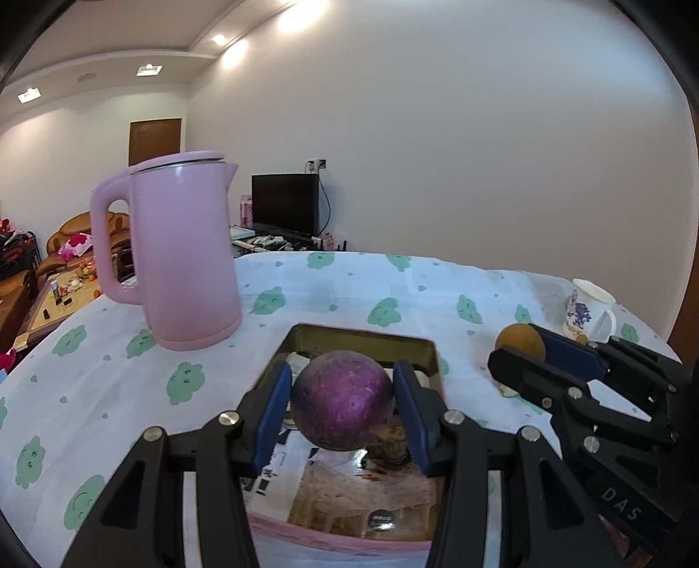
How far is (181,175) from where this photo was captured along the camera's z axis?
22.0 cm

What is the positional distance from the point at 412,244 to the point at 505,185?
2.117 ft

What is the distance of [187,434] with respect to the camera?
0.230ft

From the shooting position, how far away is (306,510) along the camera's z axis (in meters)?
0.138

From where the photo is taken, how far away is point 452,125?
1121 millimetres

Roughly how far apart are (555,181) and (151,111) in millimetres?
4745

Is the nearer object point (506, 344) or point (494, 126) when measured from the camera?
point (506, 344)

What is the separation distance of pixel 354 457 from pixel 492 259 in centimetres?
135.3

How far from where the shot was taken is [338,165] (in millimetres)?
1654

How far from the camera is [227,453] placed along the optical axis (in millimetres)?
61

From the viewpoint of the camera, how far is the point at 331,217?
182.1cm

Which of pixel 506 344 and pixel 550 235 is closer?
pixel 506 344

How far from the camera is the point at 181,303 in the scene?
26.7 centimetres

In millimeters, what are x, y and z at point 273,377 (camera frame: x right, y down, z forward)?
(-28, 32, 102)

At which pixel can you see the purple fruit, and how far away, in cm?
(342, 401), 10.0 cm

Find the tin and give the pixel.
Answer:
[430,350]

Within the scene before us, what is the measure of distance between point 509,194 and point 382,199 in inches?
29.64

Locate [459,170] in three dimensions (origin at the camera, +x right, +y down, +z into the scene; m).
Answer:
(0.617, -0.676, 1.197)

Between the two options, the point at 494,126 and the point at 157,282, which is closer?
the point at 157,282
